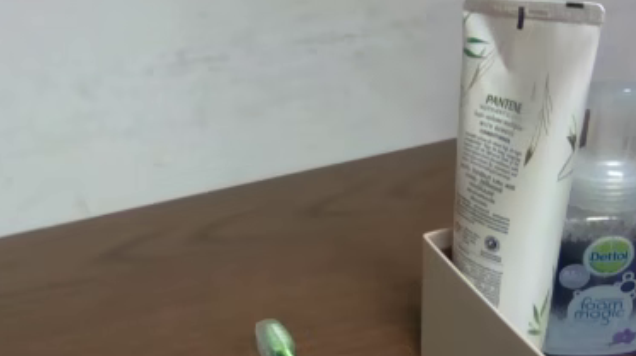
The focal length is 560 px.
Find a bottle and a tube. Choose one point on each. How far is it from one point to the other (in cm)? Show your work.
Bottle: pixel (624, 229), depth: about 27.3 cm
Tube: pixel (529, 38), depth: about 22.3 cm
Offset across the image: about 10.4 cm
Depth offset = 27.3 - 22.3 = 5.0 cm
Straight-line distance = sqrt(offset across the image^2 + depth offset^2) = sqrt(10.4^2 + 5.0^2) = 11.5 cm
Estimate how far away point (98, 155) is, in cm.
58.6
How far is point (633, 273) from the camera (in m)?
0.284
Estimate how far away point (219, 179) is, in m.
0.630
